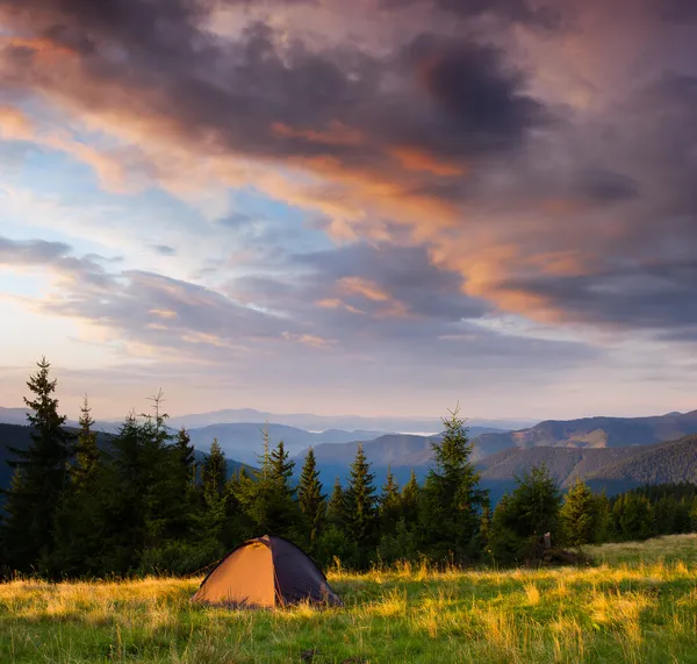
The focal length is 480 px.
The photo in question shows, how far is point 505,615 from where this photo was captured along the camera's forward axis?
865 centimetres

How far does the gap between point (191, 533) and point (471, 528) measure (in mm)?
18995

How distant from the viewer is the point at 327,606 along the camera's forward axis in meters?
10.8

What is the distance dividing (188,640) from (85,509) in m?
28.5

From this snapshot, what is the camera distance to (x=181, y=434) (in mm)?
46656

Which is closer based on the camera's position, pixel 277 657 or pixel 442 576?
pixel 277 657

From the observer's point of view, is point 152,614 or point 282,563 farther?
point 282,563

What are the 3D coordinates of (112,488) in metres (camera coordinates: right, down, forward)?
(-14.44, 9.58, 29.36)

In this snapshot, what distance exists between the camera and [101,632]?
8.23 meters

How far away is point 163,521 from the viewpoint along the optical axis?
28.9m

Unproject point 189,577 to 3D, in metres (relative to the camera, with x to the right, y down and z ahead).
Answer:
(-6.04, 9.33, 18.30)

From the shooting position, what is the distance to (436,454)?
35531mm

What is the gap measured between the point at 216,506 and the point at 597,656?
30.8m

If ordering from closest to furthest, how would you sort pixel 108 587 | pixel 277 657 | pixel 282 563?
pixel 277 657
pixel 282 563
pixel 108 587

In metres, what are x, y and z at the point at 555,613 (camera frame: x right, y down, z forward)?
(3.84, 5.20, 8.89)

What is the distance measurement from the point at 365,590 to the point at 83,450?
123 feet

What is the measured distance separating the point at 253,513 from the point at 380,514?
33777 millimetres

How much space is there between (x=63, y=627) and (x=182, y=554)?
14.8 metres

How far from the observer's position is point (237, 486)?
39062 millimetres

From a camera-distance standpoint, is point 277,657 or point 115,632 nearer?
point 277,657

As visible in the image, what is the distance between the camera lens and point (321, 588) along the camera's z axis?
12031 mm

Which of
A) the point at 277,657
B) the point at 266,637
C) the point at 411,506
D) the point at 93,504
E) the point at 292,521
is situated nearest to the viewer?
the point at 277,657

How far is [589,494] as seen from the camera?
70.2 metres
